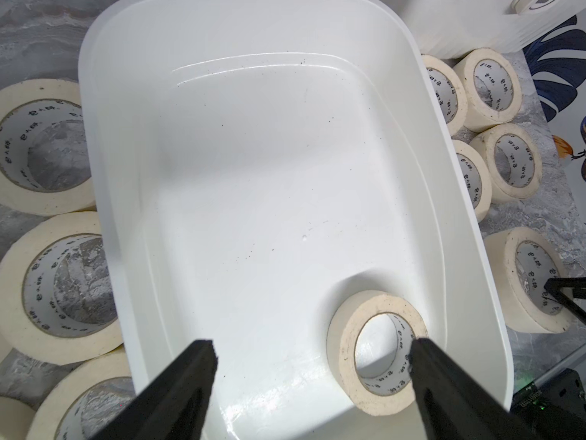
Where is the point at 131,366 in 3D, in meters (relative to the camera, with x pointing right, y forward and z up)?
(-0.108, 0.187, -0.092)

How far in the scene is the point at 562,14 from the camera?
1.081 ft

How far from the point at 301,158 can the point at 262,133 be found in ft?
0.18

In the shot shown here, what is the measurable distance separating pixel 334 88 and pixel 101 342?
35.6 centimetres

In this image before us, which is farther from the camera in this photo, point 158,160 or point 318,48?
point 318,48

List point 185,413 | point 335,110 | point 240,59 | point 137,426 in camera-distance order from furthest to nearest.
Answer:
point 335,110, point 240,59, point 185,413, point 137,426

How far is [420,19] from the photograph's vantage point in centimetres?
27.9

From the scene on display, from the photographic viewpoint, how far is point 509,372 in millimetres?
252

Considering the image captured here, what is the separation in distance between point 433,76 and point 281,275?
336 mm

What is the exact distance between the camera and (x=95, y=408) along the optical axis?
0.26 meters

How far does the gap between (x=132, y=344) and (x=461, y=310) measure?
32.6cm

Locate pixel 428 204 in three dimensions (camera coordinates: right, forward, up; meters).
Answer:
(0.168, 0.306, 0.019)

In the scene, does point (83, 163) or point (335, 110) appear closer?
point (83, 163)

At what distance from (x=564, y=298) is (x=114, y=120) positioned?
1.707ft

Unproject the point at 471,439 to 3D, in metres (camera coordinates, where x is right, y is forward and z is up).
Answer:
(0.045, 0.063, -0.051)

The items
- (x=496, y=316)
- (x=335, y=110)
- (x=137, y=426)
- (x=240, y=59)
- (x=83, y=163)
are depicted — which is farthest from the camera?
(x=335, y=110)

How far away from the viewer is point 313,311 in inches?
12.01

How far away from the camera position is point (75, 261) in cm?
26.6

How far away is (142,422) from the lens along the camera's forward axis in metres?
0.07

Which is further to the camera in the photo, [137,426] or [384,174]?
[384,174]

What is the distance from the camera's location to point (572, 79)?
1.424ft

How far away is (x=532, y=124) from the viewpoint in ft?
1.38

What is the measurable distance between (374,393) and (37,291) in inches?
12.87
